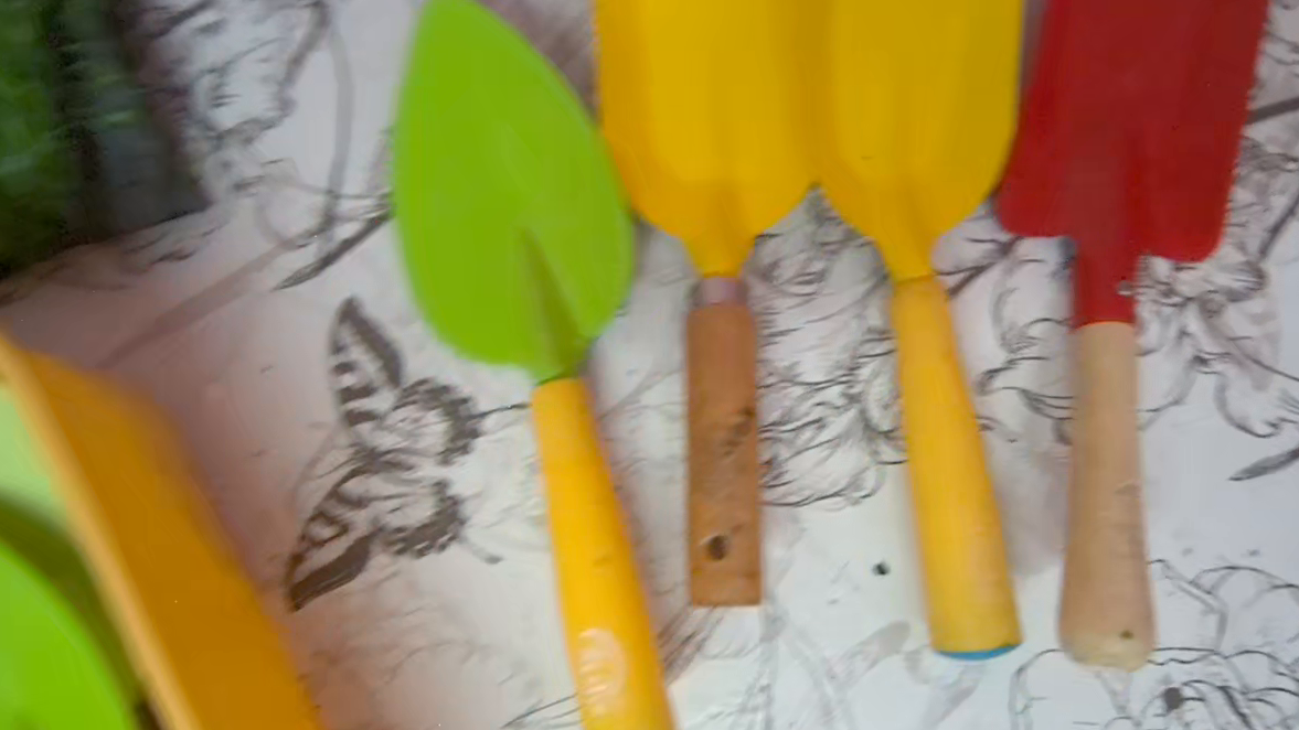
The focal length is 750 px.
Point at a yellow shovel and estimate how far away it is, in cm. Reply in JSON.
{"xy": [701, 49], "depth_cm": 22.5}
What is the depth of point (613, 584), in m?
0.202
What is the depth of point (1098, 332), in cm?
21.1
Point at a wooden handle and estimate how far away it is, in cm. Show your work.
Position in the image: (1106, 600)
Edges: (1106, 322), (1106, 665)
Size in pixels = 665 − 322 = 343 px
Physical size ≈ 8.9 cm
Distance = focal length × physical size / size in pixels = 750 × 8.9 / 343 = 19.5 cm
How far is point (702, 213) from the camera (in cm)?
22.9
